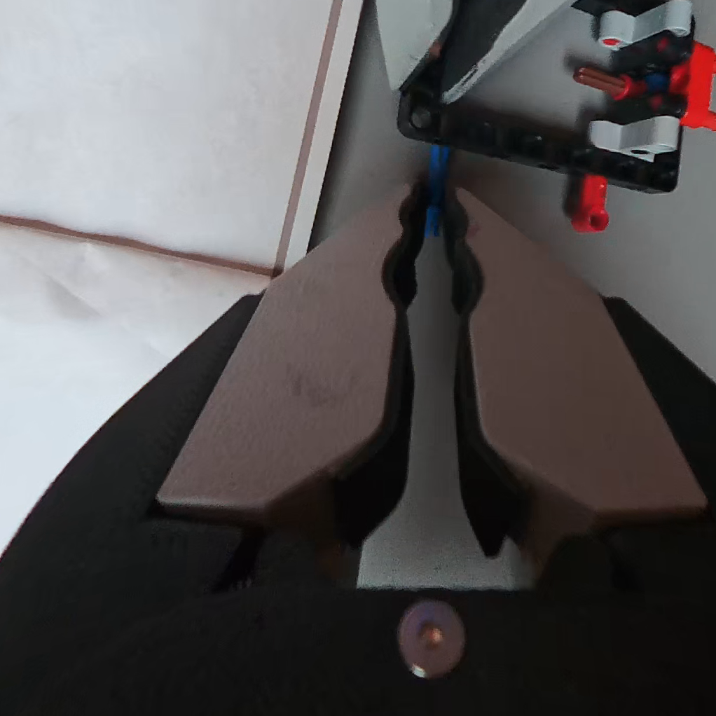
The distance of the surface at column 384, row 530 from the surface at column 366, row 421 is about 0.100 meters.
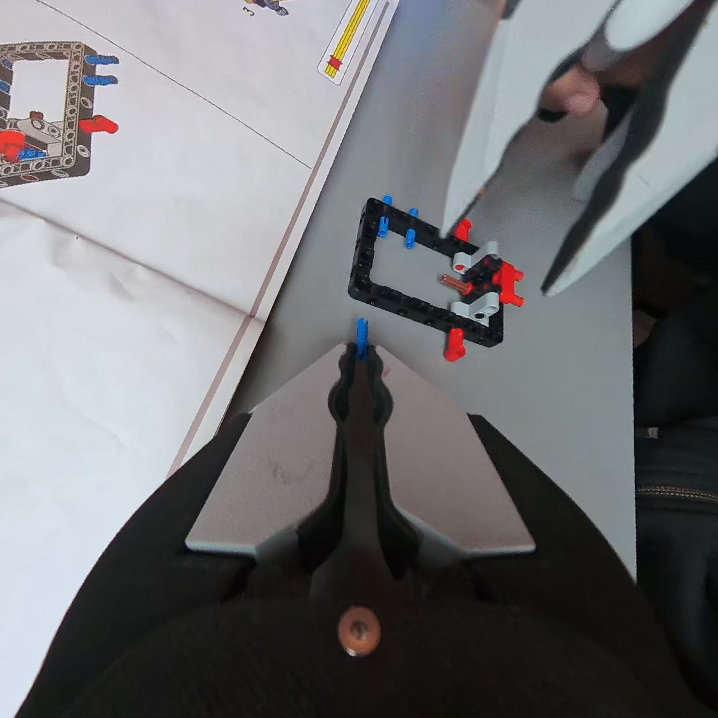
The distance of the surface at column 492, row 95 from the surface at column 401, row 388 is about 0.102 meters.
